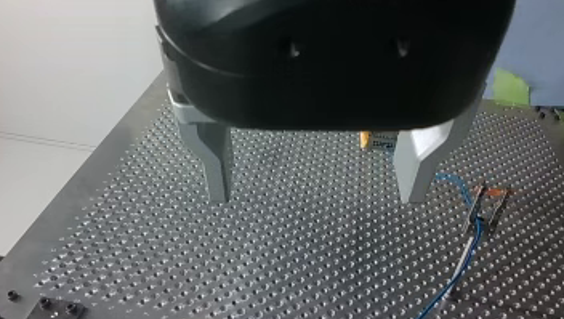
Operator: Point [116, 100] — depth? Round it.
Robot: about 177 centimeters
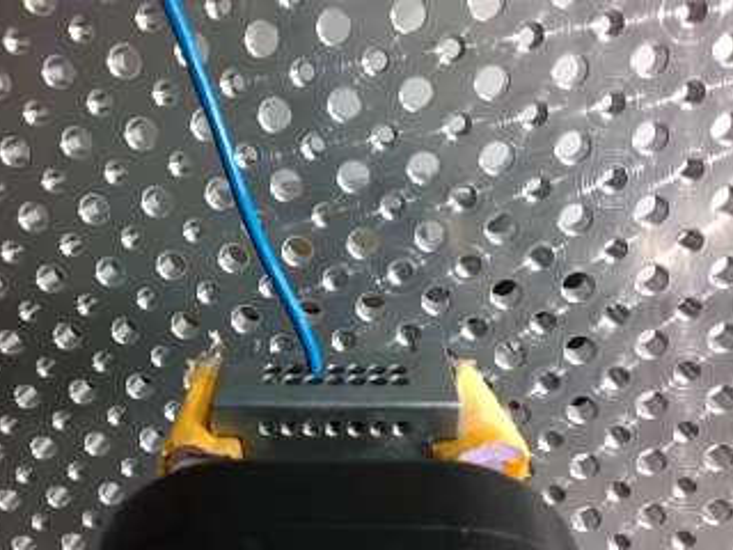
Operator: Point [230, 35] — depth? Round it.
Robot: about 19 centimeters
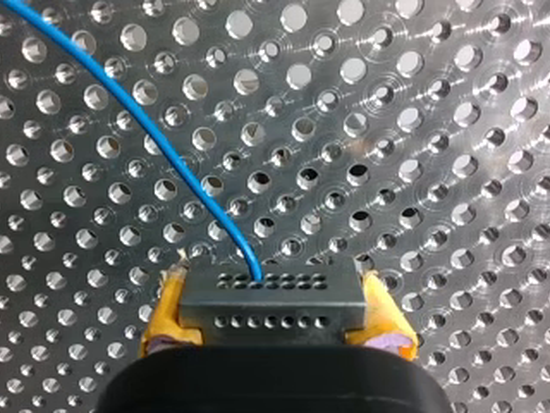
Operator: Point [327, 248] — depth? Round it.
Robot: about 22 centimeters
